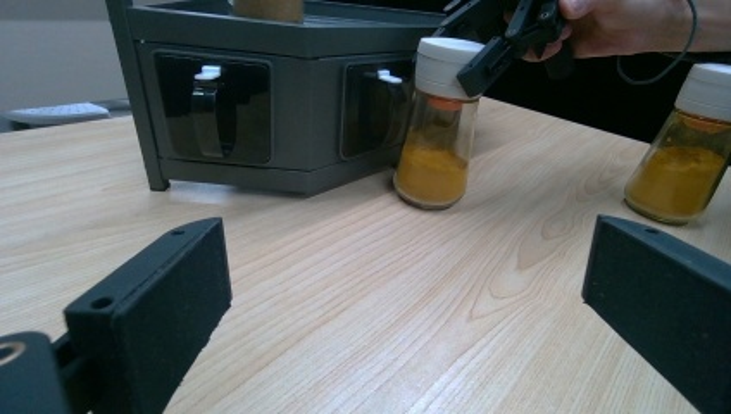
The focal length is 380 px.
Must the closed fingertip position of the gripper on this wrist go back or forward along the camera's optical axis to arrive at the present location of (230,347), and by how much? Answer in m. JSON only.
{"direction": "forward", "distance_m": 0.088}

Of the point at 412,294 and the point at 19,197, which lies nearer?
the point at 412,294

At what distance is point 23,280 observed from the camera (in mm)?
230

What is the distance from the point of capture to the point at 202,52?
0.902 feet

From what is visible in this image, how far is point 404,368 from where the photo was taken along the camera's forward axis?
0.20 meters

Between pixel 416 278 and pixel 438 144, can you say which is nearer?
pixel 416 278

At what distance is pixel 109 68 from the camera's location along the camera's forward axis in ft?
4.04

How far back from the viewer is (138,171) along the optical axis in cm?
36.7

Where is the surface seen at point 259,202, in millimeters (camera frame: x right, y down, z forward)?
(-95, -5, 336)

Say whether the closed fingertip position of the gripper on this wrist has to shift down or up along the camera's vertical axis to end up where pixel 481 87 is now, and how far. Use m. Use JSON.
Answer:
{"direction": "up", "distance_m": 0.096}

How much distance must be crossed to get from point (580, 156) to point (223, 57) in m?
0.45

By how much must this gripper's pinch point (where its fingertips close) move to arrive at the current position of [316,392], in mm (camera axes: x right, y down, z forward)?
(-34, 83, 70)

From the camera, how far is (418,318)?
232 mm

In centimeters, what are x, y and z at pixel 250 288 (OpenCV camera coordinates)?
(-7.5, 5.2, 24.2)

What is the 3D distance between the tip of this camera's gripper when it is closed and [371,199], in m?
0.25

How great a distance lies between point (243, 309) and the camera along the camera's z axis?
226mm

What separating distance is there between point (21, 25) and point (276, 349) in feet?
4.54

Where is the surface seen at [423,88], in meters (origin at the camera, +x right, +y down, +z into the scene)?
(0.045, -0.093, 0.293)

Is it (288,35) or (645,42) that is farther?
(645,42)

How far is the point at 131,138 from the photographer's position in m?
0.43

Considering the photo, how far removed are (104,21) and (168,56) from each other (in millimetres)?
1206

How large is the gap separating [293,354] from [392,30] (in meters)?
0.26

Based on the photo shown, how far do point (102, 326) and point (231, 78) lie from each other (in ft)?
0.86

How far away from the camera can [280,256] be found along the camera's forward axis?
27.4cm

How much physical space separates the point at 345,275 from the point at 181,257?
194 mm
